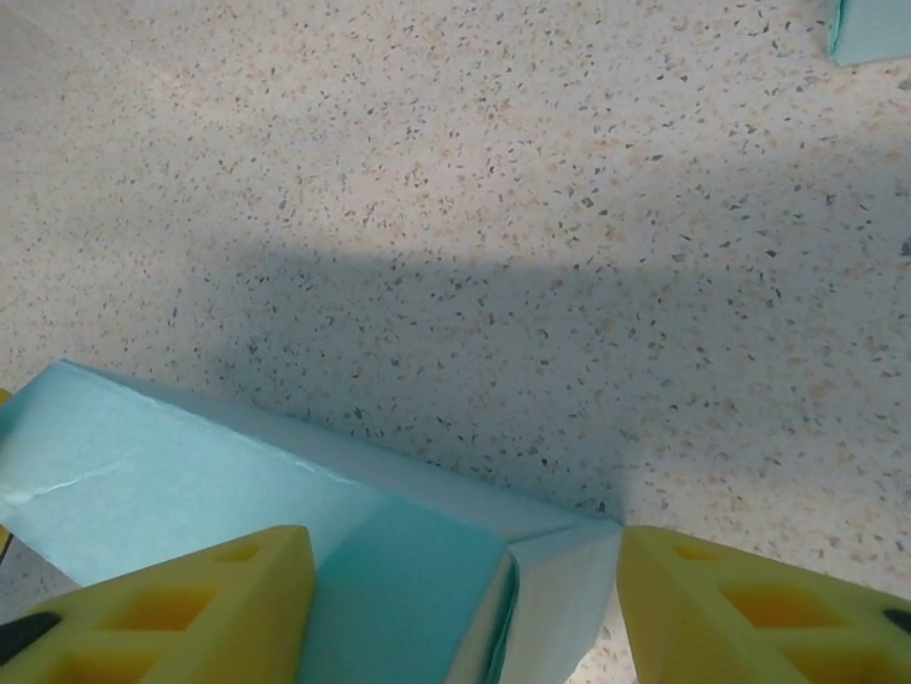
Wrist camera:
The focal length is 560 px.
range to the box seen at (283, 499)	10.6 centimetres.
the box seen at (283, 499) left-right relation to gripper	Left.
